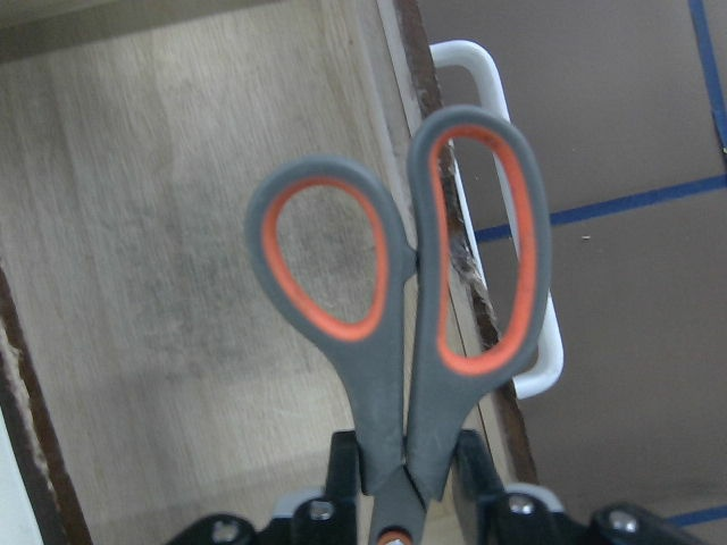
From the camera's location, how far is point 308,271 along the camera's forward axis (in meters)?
0.274

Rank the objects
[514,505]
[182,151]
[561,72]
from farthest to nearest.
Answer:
1. [561,72]
2. [182,151]
3. [514,505]

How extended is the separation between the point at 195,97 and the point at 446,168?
13.9 centimetres

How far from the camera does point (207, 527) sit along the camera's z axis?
0.344 feet

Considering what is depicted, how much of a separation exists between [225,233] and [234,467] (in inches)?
4.79

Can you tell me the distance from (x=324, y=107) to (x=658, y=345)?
0.980 ft

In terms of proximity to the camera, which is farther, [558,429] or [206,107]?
[558,429]

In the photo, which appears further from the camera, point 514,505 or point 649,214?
point 649,214

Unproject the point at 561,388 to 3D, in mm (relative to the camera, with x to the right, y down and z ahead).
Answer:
(147, 85, 393)

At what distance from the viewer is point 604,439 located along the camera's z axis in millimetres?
394

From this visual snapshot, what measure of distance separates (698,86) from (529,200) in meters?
0.328

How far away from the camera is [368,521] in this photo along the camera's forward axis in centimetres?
15.4

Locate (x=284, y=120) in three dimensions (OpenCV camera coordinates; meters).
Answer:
(-0.041, -0.079, 0.270)

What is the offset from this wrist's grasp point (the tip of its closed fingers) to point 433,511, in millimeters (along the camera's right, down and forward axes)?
(14, 34, 44)

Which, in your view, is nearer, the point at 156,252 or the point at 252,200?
the point at 252,200

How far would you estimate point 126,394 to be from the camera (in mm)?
270

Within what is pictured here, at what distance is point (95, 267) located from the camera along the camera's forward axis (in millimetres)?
266

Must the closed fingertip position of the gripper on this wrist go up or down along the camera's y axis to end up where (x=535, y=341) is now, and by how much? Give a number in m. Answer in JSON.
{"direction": "up", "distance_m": 0.039}

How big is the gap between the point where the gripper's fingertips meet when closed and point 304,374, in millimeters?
123

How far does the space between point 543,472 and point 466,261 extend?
255 mm

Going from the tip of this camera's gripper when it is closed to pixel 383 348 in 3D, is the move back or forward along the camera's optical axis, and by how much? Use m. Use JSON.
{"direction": "back", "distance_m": 0.021}

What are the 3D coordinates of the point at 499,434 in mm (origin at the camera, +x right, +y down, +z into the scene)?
(56, 67, 220)

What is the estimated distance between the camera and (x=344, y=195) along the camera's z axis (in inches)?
10.77

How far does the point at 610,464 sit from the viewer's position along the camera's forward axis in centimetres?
39.5

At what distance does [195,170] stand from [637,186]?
30.6 cm

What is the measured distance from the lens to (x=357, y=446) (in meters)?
0.147

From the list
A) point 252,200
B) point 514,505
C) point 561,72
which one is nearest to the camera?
point 514,505
